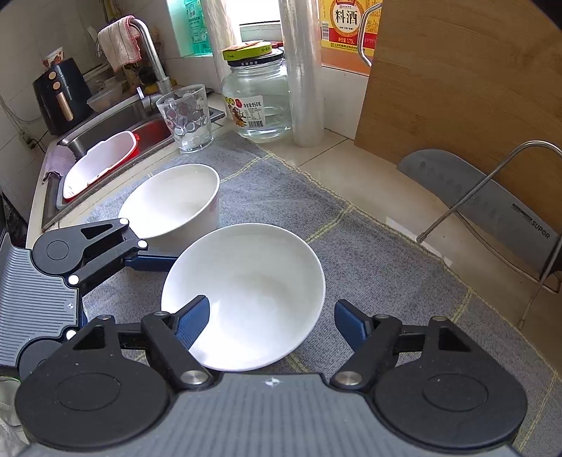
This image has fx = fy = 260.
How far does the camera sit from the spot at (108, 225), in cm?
The depth is 17.6 cm.
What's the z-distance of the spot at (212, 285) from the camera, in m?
Somewhere near 0.196 m.
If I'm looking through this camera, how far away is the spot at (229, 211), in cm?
Roughly 28.9 cm.
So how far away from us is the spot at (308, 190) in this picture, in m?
Its depth is about 0.287 m.
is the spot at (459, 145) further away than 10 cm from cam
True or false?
True
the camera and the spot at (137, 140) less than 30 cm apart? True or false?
False
